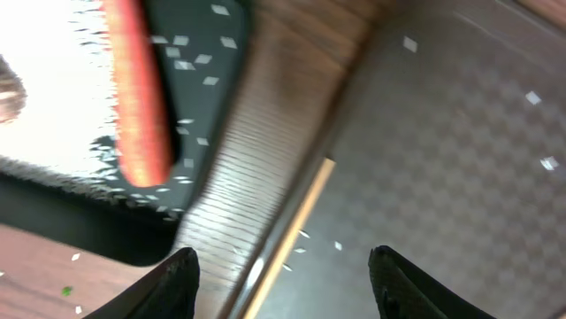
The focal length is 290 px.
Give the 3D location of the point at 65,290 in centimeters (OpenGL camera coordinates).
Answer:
(-18.1, -10.7, -23.5)

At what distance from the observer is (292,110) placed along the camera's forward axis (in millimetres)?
201

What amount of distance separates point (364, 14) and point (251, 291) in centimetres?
22.3

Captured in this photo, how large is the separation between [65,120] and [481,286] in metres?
0.344

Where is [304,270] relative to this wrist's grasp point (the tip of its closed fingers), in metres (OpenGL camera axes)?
(0.017, -0.055, -0.135)

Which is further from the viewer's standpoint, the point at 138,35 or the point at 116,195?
the point at 116,195

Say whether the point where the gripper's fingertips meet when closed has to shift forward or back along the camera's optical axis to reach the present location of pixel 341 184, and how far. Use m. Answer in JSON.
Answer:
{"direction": "forward", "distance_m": 0.117}

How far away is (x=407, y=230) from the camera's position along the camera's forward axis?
22.3 cm

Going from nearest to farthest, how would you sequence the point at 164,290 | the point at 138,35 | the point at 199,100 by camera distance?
the point at 164,290, the point at 138,35, the point at 199,100

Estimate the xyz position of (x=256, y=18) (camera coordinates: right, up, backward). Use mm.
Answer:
(-19, 92, -186)

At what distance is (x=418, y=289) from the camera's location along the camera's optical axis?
6.5 centimetres

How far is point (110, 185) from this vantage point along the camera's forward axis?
8.24 inches

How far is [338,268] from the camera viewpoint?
0.230 m

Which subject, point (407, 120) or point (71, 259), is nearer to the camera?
point (407, 120)

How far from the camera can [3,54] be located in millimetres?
183

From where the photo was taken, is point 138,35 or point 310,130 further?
point 310,130

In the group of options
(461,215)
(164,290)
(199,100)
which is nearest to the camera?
(164,290)

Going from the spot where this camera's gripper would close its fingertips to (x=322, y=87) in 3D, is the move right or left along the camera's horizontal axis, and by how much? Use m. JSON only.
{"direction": "right", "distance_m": 0.026}

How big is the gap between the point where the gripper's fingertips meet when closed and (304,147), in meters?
0.121

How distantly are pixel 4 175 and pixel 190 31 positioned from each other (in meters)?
0.169

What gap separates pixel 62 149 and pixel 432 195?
0.272 meters

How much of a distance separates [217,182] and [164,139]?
0.162ft

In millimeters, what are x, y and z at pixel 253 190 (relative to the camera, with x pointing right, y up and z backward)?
(-24, -23, -216)

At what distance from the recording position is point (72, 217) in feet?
0.641

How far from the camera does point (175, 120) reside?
0.198 meters

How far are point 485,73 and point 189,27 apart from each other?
0.201 m

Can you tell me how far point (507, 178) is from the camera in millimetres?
213
